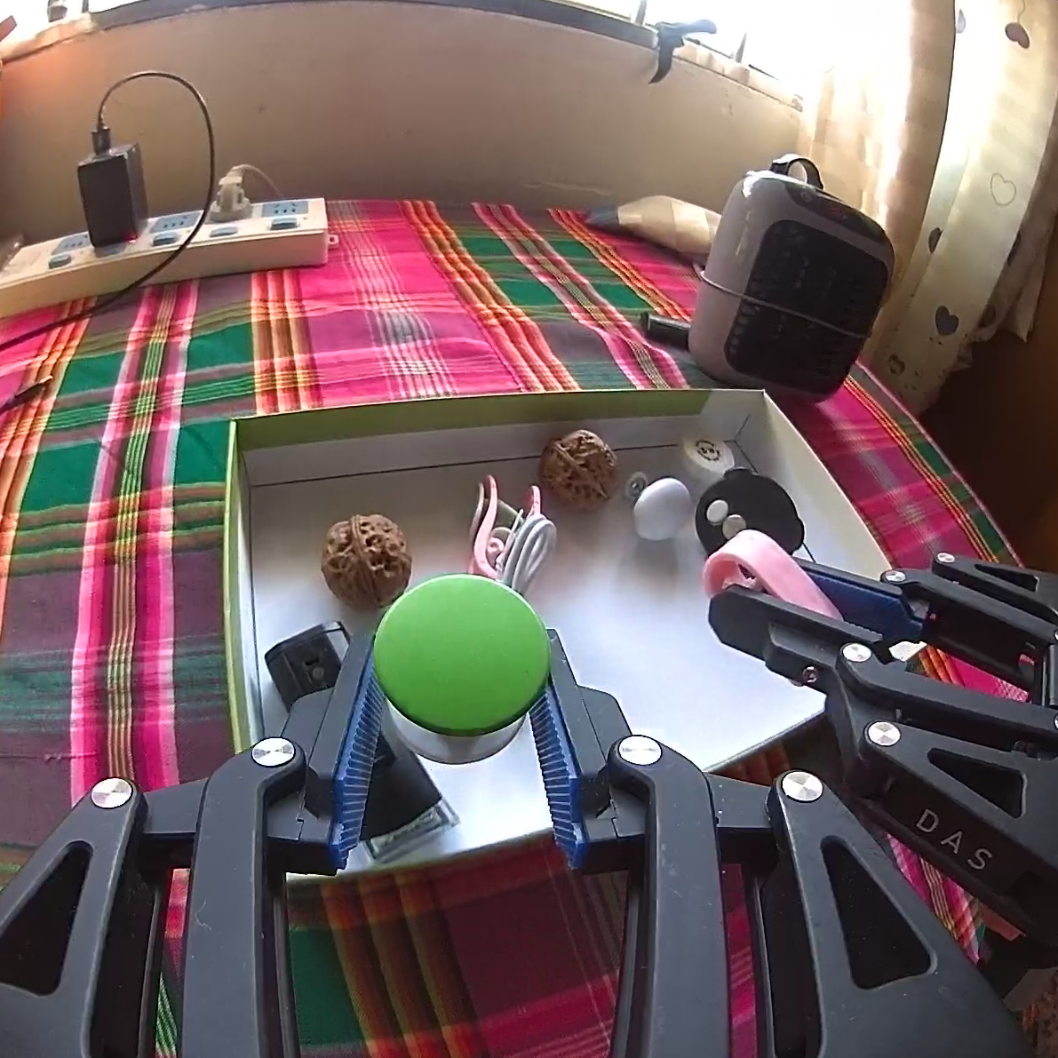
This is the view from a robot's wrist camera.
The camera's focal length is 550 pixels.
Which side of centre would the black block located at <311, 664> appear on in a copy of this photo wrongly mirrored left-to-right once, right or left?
right
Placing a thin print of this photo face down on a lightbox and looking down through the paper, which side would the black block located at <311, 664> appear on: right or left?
right
